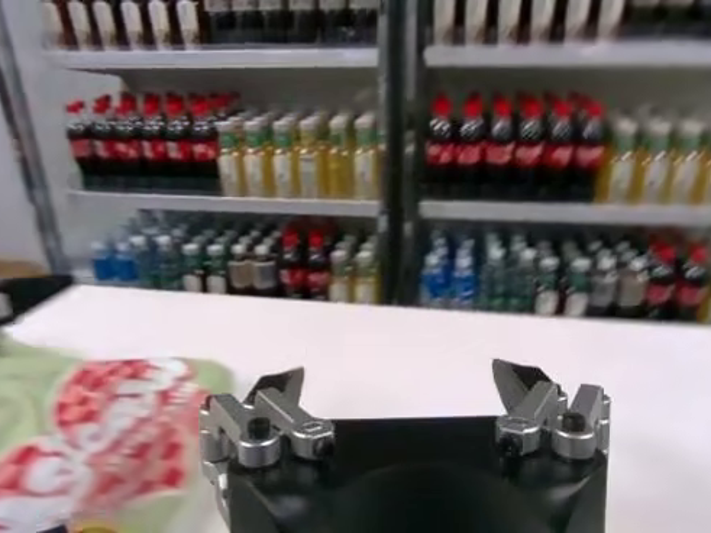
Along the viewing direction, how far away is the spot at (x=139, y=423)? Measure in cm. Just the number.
34.0

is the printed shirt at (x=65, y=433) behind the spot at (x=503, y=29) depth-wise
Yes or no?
no

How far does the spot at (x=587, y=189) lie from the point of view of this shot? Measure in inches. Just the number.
45.2

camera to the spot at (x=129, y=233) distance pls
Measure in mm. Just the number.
1535

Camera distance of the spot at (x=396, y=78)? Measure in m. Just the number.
1.038

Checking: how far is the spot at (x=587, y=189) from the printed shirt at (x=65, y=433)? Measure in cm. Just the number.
115.5

